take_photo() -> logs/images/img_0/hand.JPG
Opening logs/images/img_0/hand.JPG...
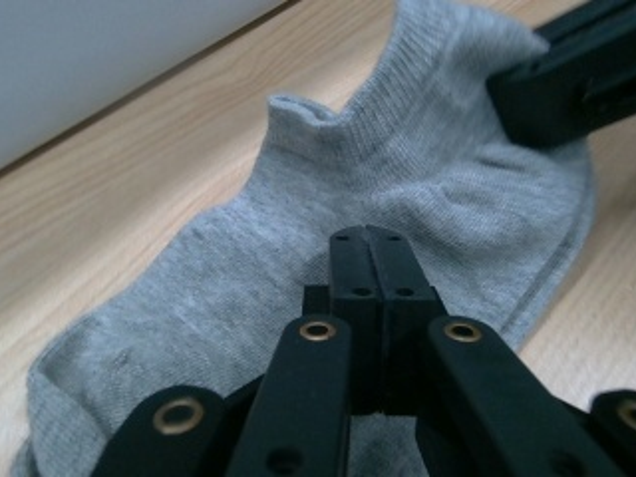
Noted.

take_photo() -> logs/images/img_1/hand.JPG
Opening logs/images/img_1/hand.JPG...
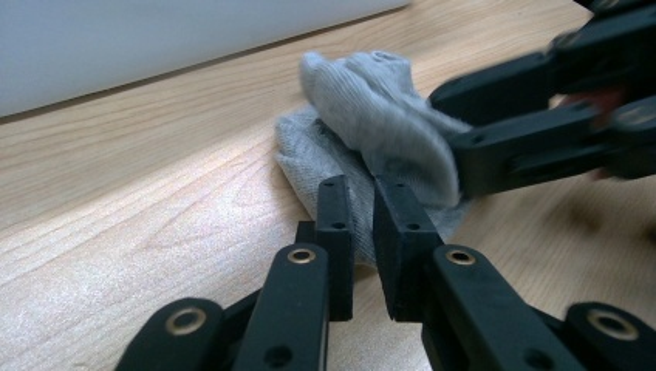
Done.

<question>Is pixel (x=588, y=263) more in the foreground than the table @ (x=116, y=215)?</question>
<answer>Nope.</answer>
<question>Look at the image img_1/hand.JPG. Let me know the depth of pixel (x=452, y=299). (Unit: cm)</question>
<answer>5.9</answer>
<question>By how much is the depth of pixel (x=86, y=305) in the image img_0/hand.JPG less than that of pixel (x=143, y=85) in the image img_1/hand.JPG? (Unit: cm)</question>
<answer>2.7</answer>
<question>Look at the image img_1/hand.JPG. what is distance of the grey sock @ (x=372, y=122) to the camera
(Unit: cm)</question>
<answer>10.0</answer>
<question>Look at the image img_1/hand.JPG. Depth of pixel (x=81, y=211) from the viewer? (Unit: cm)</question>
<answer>10.5</answer>
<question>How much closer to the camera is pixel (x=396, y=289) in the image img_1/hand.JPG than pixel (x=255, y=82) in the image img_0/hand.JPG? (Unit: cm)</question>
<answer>8.4</answer>
